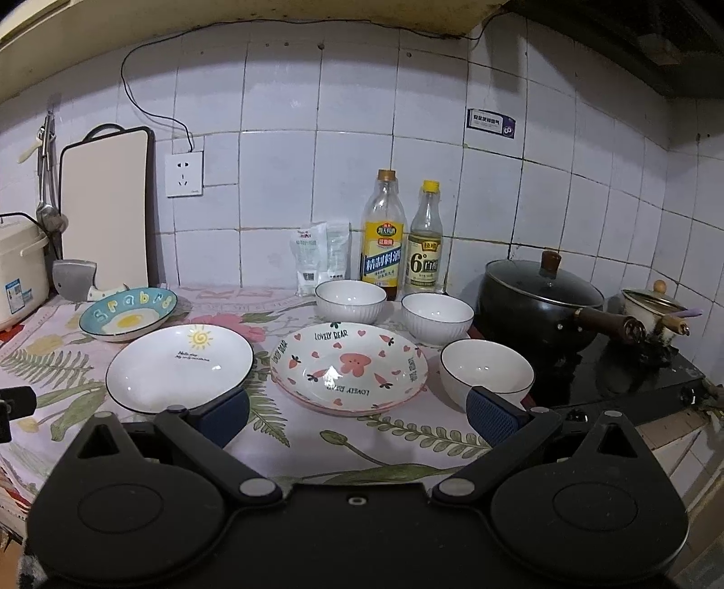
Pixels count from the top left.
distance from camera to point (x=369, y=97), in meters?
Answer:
~0.568 m
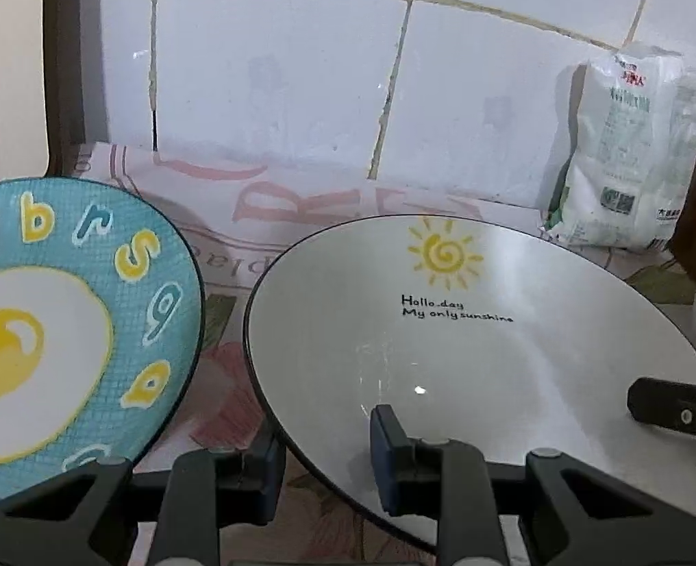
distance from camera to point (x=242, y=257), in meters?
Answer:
~0.263 m
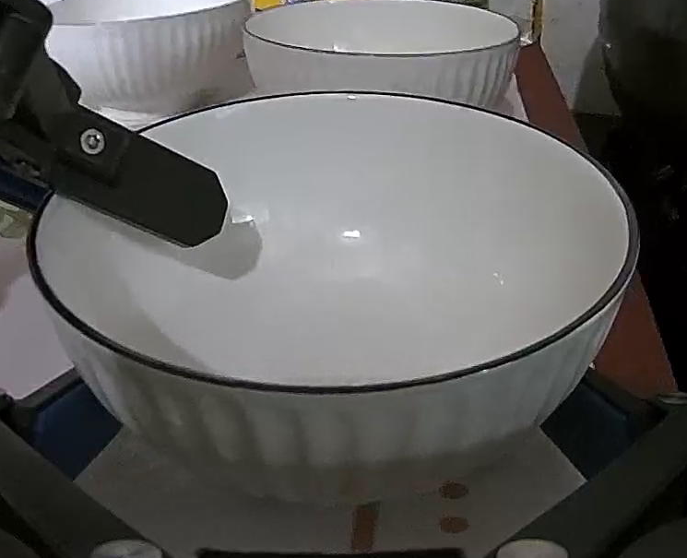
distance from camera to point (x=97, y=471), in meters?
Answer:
~0.151 m
